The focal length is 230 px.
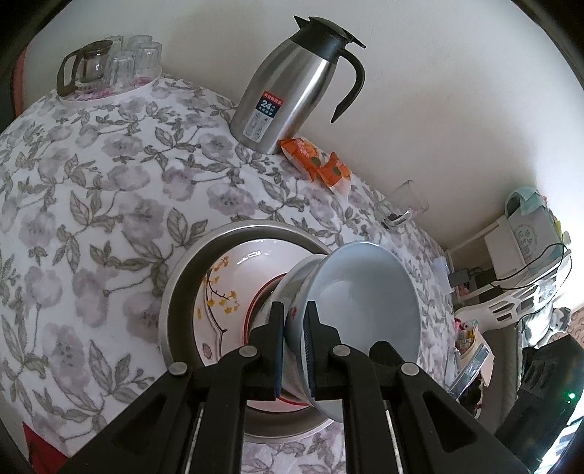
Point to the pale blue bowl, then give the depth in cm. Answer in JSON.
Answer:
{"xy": [365, 310], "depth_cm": 16.9}

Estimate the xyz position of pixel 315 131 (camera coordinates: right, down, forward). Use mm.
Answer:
(60, -298, 498)

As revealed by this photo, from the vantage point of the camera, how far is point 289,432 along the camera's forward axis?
160 millimetres

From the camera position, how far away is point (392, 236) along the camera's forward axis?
500mm

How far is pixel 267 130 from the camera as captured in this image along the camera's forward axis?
349 mm

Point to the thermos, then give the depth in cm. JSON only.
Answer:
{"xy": [292, 91], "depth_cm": 28.9}

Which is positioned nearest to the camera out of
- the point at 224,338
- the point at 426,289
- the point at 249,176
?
the point at 224,338

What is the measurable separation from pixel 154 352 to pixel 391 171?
0.641 metres

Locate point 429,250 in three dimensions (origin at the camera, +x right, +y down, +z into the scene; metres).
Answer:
(0.429, -0.002, 0.602)

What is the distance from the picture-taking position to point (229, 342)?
0.196 m

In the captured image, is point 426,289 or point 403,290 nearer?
point 403,290

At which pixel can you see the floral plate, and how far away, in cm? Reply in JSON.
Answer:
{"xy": [226, 288], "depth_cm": 21.5}

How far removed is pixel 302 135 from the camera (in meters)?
0.511

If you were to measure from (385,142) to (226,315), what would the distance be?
53.2 cm

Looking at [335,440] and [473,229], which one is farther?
[473,229]

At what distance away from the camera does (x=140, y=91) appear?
303 mm

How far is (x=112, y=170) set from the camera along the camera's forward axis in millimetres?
225

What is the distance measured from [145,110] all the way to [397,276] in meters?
0.477

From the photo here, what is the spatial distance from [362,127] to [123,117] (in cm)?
52.1

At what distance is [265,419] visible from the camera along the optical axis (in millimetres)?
159

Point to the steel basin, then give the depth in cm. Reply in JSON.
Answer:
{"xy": [183, 277], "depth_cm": 17.6}
